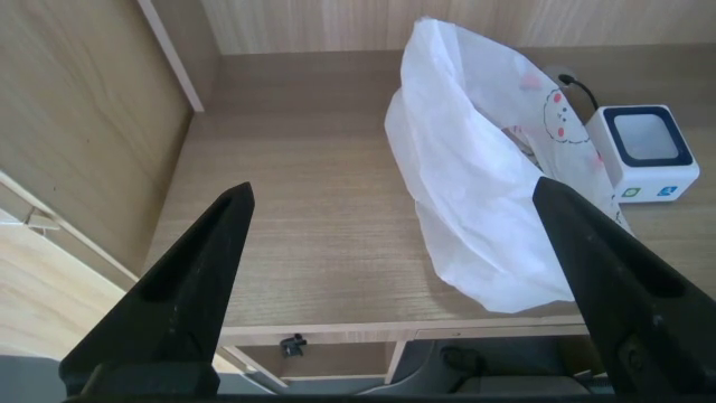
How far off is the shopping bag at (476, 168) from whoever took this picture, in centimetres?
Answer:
36.3 cm
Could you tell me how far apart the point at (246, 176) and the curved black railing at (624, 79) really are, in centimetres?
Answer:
I can't see the curved black railing here.
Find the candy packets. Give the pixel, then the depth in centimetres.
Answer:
No candy packets in view, so I can't say.
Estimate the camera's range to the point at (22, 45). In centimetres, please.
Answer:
30.3 cm
